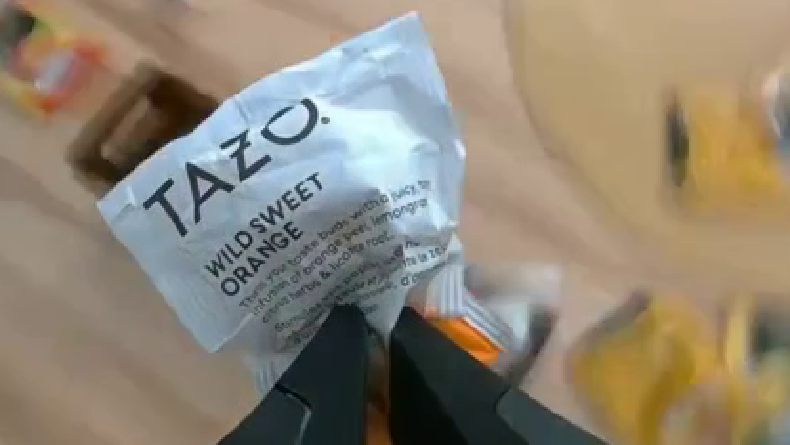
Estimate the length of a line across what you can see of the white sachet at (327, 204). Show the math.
True span: about 6.0 cm
Edge pixels: (156, 286), (461, 141)
Apparent span = sqrt((461 - 156)^2 + (286 - 141)^2) = 338 px
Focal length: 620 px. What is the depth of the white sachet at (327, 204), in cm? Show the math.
Depth = focal length * true span / apparent span = 620 * 6.0 / 338 = 11.0 cm
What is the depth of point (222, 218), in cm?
10.6
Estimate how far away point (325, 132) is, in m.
0.10
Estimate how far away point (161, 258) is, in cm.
11.1
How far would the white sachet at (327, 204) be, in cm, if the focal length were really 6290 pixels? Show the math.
Depth = focal length * true span / apparent span = 6290 * 6.0 / 338 = 111.7 cm
